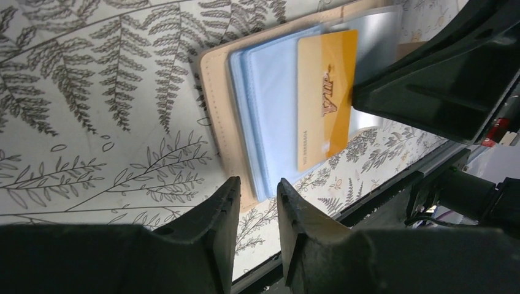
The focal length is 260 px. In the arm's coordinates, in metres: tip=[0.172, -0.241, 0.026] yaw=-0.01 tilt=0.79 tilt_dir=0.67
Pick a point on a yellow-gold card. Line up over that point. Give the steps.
Yellow-gold card: pixel (325, 50)
Going straight down, the gripper lands at: (247, 176)
Offset right in the image ≈ 0.053 m
Offset up in the image ≈ 0.069 m
Image right, in the arm's axes = (cos(yaw), sin(yaw)) = (cos(-0.01), sin(-0.01)) = (1.000, -0.010)
Image up, in the arm's axes = (-sin(yaw), cos(yaw)) = (0.010, 1.000)
Move = offset right × image right + offset up × image up = 0.053 × (1.000, -0.010) + 0.069 × (0.010, 1.000) = (0.054, 0.068) m
Goal = tip + move = (0.172, -0.241) + (0.054, 0.068) = (0.226, -0.173) m
Distance to move = √(0.054² + 0.068²) = 0.087 m
Lined up before the move (within 0.02 m)? 0.087 ≥ 0.02, so no
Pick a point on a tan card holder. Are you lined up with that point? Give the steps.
Tan card holder: pixel (217, 87)
Going straight down, the gripper lands at: (247, 176)
Offset right in the image ≈ -0.016 m
Offset up in the image ≈ 0.054 m
Image right, in the arm's axes = (cos(yaw), sin(yaw)) = (cos(-0.01), sin(-0.01)) = (1.000, -0.010)
Image up, in the arm's axes = (-sin(yaw), cos(yaw)) = (0.010, 1.000)
Move = offset right × image right + offset up × image up = -0.016 × (1.000, -0.010) + 0.054 × (0.010, 1.000) = (-0.015, 0.054) m
Goal = tip + move = (0.172, -0.241) + (-0.015, 0.054) = (0.157, -0.187) m
Distance to move = √((-0.015)² + 0.054²) = 0.056 m
Lined up (within 0.02 m)? 0.056 ≥ 0.02, so no
